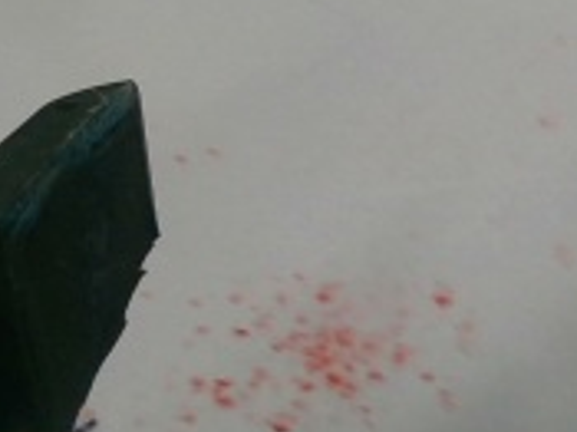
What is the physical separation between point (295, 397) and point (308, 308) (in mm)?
24

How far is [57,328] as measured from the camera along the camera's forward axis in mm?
82

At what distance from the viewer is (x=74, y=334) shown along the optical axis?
0.280 feet

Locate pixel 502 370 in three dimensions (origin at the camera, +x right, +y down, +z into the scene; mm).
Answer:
(50, 36, 164)

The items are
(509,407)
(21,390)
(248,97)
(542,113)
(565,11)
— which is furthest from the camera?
(248,97)

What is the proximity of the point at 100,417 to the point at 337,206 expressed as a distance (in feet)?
0.278

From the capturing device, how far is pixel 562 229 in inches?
7.11

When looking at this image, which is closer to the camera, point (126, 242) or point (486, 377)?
point (126, 242)

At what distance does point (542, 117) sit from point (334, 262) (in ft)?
0.247

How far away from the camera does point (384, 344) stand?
179mm

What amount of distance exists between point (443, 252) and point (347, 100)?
0.071m

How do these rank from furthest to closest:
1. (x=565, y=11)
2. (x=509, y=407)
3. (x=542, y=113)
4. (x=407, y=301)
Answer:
(x=565, y=11) > (x=542, y=113) > (x=407, y=301) > (x=509, y=407)

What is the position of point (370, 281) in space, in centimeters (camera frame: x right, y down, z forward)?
(2.2, 1.7, 19.1)

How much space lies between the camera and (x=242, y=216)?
0.725 ft

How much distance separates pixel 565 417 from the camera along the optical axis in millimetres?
153

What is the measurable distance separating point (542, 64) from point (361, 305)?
0.098m

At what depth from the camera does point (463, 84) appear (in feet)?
0.735

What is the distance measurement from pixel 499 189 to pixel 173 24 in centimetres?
16.6

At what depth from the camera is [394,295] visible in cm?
18.6

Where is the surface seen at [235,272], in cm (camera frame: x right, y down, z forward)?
(-1.4, 1.6, 20.9)

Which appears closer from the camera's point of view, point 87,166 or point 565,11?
point 87,166

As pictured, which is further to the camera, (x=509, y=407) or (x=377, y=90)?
(x=377, y=90)

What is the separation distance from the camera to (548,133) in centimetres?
20.0
